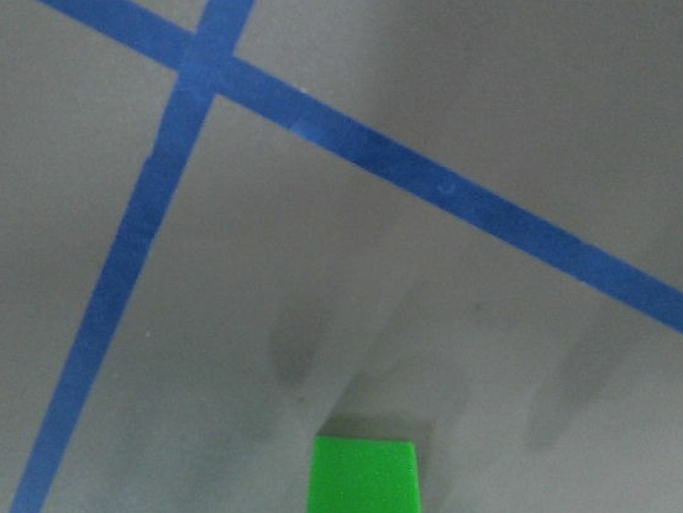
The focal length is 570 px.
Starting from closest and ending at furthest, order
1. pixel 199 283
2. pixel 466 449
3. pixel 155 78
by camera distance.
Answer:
pixel 155 78
pixel 199 283
pixel 466 449

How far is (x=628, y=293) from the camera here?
0.162m

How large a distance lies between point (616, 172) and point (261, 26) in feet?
0.319

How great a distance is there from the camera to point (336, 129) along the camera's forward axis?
0.146m

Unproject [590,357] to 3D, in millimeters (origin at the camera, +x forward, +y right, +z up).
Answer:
(171, 73, -30)

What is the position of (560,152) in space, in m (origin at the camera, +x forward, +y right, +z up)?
(0.147, 0.056, 0.027)

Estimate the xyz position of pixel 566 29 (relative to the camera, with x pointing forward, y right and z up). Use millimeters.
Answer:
(135, 53, 54)

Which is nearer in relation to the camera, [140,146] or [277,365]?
[140,146]

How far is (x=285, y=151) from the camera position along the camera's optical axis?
14.9 centimetres

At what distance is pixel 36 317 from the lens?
17.1 centimetres

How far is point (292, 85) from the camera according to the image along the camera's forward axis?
0.142 meters

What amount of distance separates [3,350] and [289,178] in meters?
0.108

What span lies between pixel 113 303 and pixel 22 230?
32mm

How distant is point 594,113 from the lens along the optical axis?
14.3cm

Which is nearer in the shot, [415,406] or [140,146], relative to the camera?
[140,146]

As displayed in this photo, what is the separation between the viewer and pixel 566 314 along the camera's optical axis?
165mm

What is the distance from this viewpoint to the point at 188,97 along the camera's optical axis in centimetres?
14.4

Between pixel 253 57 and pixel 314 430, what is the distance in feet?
0.378

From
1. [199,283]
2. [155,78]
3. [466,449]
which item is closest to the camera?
[155,78]

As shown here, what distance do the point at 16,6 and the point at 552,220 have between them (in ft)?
0.481

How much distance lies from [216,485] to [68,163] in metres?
0.116

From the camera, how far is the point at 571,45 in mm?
136
